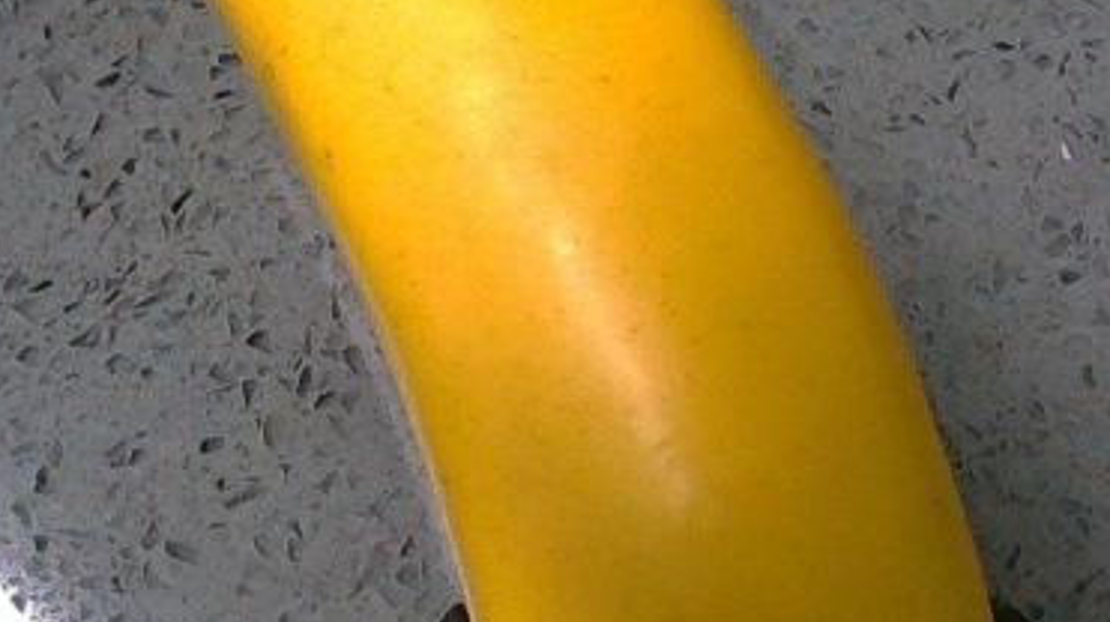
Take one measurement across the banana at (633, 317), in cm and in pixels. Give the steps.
True span ~ 3.1 cm
Endpoints: (402, 391), (862, 246)
Span in the image = sqrt((862 - 402)**2 + (391 - 246)**2) = 482 px
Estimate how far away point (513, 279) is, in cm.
7.1
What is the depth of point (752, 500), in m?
0.069
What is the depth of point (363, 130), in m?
0.076
